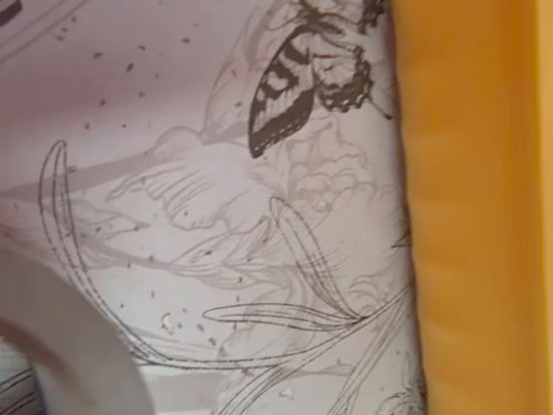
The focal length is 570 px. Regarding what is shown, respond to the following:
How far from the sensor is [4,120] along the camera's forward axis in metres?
0.14

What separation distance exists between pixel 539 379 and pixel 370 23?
12.7 cm

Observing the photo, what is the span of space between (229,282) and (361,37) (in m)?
0.10

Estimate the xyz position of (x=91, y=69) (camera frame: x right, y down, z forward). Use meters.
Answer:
(-0.049, -0.034, 0.151)

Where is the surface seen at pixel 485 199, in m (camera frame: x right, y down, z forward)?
(0.062, -0.002, 0.170)

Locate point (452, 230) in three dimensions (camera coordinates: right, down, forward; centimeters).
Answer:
(5.8, 0.7, 18.9)

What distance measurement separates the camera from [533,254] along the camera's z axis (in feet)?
0.52

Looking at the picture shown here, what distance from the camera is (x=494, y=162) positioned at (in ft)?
0.54

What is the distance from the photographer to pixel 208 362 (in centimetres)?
17.9

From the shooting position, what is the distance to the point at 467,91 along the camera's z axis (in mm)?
169

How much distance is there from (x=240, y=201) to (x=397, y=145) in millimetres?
75

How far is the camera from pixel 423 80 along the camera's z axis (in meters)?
0.19

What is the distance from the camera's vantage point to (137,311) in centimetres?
16.4

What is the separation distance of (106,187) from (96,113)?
0.73 inches

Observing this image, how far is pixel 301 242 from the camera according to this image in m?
0.20

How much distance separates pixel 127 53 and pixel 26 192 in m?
0.04

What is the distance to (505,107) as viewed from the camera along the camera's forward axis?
0.516 ft
